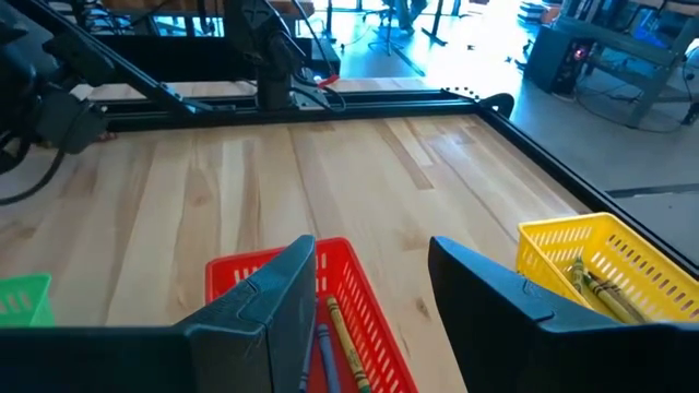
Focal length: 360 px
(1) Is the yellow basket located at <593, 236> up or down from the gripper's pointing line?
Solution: Down
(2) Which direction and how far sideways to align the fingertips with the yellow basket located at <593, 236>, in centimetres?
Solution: Right by 23.5 centimetres
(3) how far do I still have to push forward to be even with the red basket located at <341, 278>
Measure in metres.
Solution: 0.159 metres
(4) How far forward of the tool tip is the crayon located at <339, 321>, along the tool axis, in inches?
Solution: 5.4 inches
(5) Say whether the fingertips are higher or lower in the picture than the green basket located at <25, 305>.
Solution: Higher
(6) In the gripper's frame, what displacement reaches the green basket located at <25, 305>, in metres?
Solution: Left by 0.238 metres, down by 0.104 metres, forward by 0.110 metres
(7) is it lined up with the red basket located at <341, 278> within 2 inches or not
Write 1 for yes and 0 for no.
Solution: 0
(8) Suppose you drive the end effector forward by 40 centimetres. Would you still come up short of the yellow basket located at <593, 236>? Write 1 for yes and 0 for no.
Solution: 0
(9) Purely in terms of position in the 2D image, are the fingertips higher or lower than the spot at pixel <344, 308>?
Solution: Higher
